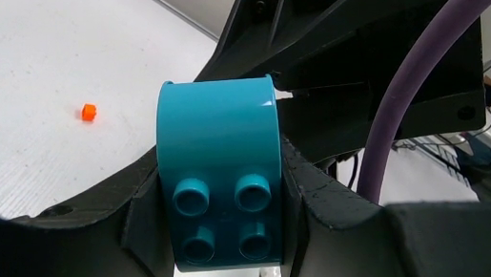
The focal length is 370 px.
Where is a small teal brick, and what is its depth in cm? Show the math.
Pixel: (217, 127)
Edges: (215, 82), (225, 268)
Size in pixels = √((225 − 215)² + (268 − 82)²) = 186 px
Actual size ≈ 5.5 cm
Distance = focal length × actual size / size in pixels = 370 × 5.5 / 186 = 10.9 cm
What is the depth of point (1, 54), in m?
0.491
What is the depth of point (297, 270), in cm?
7.2
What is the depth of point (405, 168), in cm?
88.3
